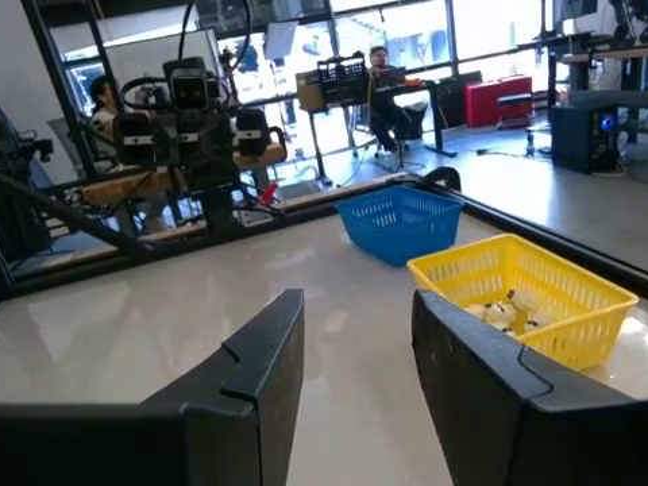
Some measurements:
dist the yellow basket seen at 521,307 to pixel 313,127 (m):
3.0
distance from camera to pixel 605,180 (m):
2.7
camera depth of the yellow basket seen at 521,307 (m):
0.4
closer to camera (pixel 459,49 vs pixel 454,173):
pixel 454,173
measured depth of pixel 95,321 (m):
0.5
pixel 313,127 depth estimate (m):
3.2
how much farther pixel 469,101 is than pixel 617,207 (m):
1.3
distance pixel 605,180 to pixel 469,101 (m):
1.3
